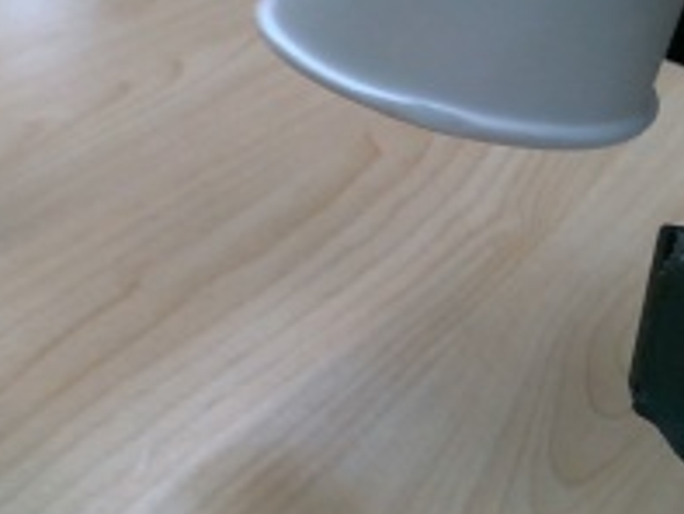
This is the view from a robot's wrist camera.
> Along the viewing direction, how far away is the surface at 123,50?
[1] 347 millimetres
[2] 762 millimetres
1
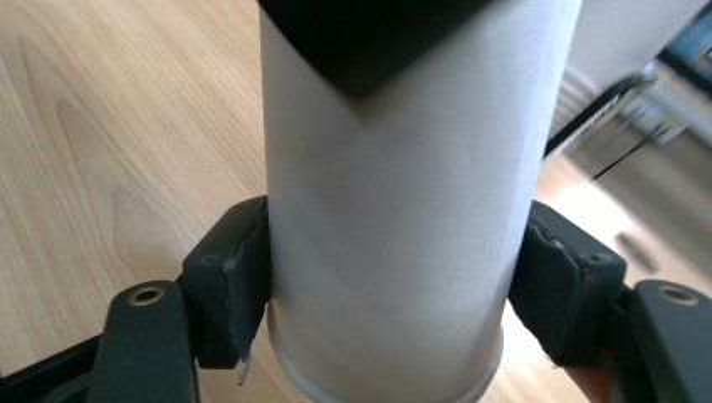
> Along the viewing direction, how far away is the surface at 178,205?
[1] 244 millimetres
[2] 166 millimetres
2
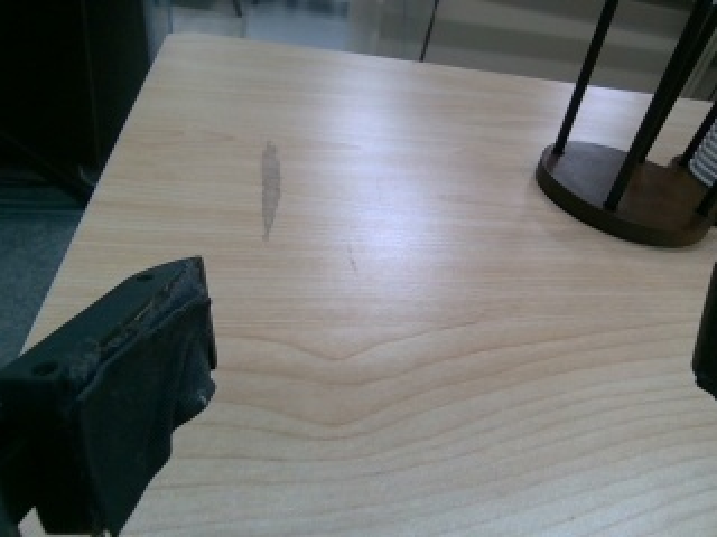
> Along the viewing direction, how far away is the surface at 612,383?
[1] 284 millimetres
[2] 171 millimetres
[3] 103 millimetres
2
